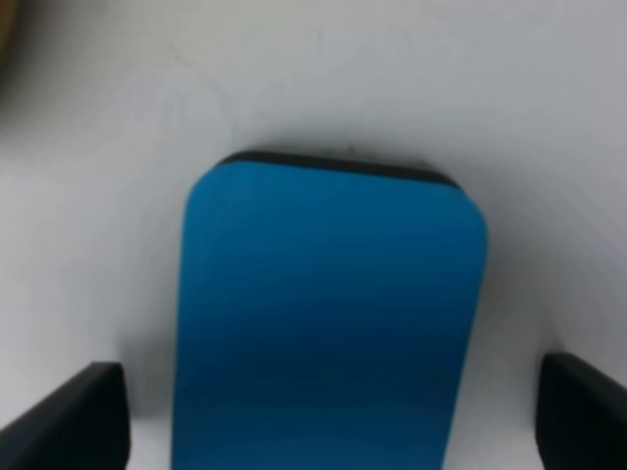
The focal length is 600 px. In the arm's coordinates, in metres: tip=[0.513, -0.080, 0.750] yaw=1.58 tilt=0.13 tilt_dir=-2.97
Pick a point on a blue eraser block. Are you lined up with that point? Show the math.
Blue eraser block: at (323, 313)
Going straight down, the gripper lands at: (328, 384)
Gap right in the image ≈ -0.001 m
Gap up in the image ≈ 0.015 m
Image right, in the arm's axes = (cos(yaw), sin(yaw)) = (cos(1.58), sin(1.58)) = (-0.009, 1.000)
Image up, in the arm's axes = (-sin(yaw), cos(yaw)) = (-1.000, -0.009)
Move = gap right * image right + gap up * image up = -0.001 * (-0.009, 1.000) + 0.015 * (-1.000, -0.009) = (-0.015, -0.001) m
Goal = tip + move = (0.513, -0.080) + (-0.015, -0.001) = (0.498, -0.081) m
Distance to move = sqrt((-0.015)^2 + (-0.001)^2) = 0.015 m
Lined up (within 0.02 m)? 0.015 < 0.02, so yes
